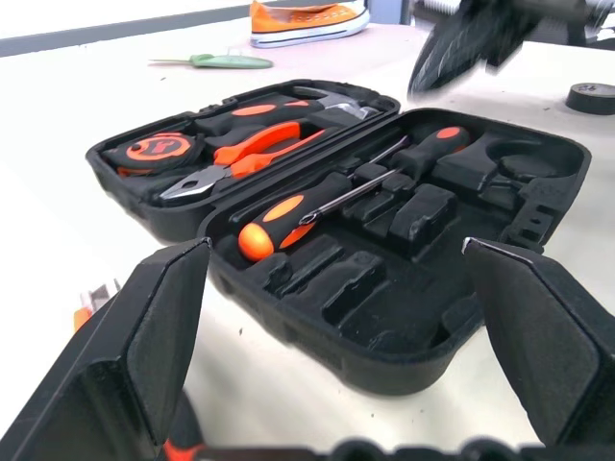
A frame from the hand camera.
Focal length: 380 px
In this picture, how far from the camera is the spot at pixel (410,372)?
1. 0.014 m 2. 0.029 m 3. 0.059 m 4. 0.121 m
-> 4.
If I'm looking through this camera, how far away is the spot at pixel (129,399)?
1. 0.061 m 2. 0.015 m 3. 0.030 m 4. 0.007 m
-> 1.
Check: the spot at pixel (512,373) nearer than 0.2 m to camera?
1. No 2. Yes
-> 2.
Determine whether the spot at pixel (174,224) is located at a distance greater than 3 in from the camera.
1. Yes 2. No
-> 1.
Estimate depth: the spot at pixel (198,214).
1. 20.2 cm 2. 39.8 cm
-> 1.
